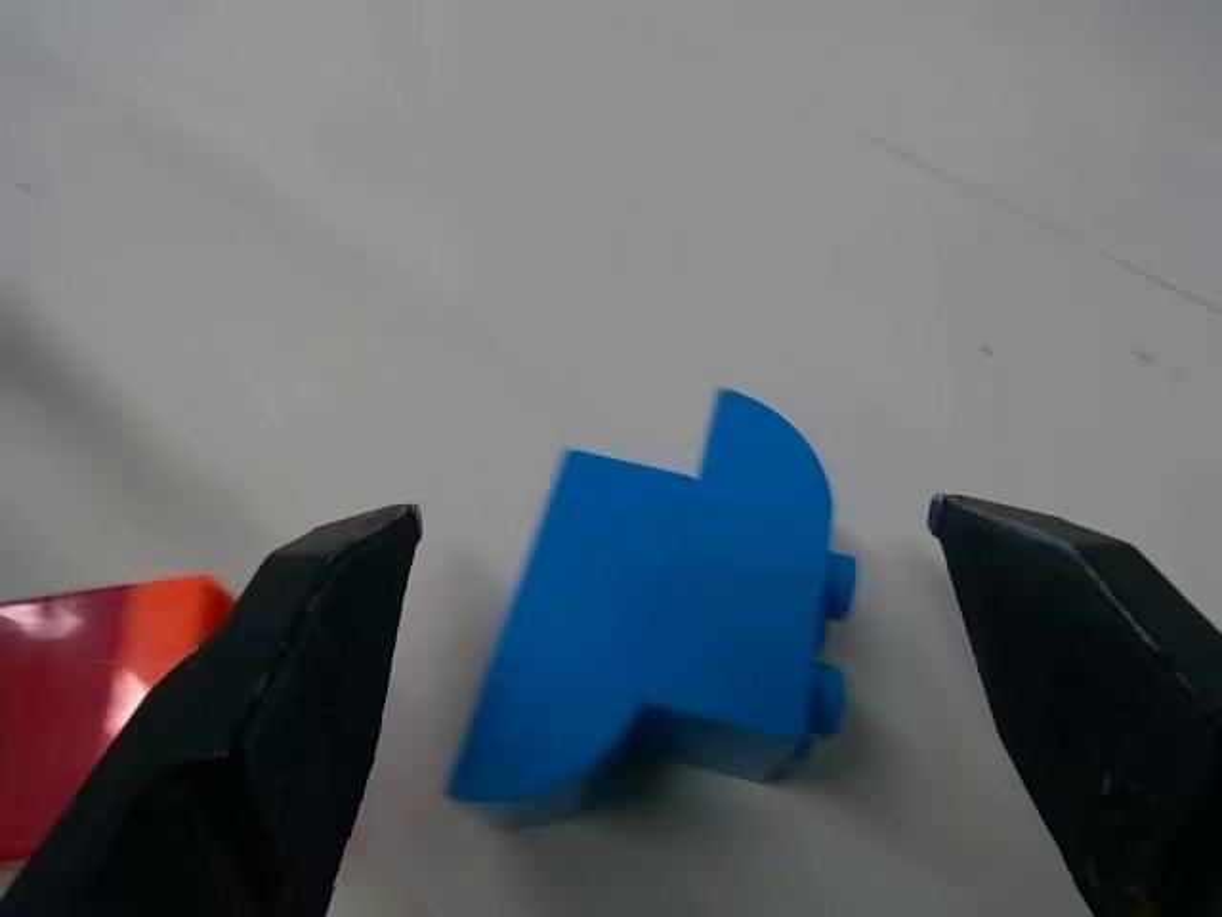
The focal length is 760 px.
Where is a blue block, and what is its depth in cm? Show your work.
Location: (676, 600)
Edges: (525, 572), (845, 688)
Size in the image = √((845 − 525)² + (688 − 572)²) = 340 px
Real size ≈ 4.4 cm
Distance from the camera = focal length × real size / size in the image = 760 × 4.4 / 340 = 9.8 cm
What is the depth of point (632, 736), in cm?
9.6
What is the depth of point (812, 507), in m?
0.104
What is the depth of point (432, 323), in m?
0.157
